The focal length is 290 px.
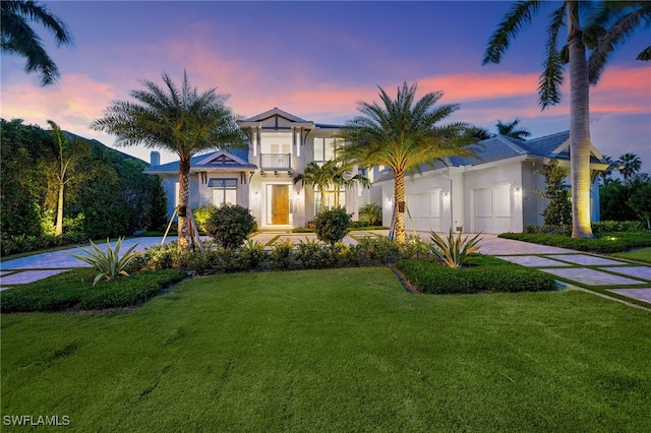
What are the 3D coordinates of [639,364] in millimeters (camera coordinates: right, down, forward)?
(2842, 1340, 2650)

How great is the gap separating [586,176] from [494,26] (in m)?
7.11

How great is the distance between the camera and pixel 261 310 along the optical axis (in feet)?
14.0

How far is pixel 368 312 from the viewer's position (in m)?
4.13

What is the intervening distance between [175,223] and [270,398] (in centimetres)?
1851

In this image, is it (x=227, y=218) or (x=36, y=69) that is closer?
(x=227, y=218)

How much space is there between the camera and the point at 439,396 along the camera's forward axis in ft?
7.38

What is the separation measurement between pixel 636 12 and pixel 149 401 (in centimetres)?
1949

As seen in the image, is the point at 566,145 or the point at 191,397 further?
the point at 566,145

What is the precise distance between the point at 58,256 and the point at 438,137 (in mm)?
13503

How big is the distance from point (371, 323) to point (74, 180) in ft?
52.4

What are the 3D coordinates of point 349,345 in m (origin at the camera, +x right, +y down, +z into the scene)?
(0.26, 1.37, 3.13)

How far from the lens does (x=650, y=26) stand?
12062mm

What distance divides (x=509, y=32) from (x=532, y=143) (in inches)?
305

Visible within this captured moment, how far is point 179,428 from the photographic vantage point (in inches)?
77.9

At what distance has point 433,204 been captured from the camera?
1828cm

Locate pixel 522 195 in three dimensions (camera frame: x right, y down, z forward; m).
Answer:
(9.61, -1.02, 14.29)

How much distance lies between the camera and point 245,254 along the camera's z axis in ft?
24.1

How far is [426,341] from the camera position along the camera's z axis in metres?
3.19

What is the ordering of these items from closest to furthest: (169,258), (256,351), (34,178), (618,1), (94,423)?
(94,423) → (256,351) → (169,258) → (618,1) → (34,178)

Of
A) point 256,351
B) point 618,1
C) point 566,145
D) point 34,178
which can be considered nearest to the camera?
point 256,351

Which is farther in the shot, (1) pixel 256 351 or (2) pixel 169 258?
(2) pixel 169 258

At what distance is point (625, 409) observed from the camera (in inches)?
81.7
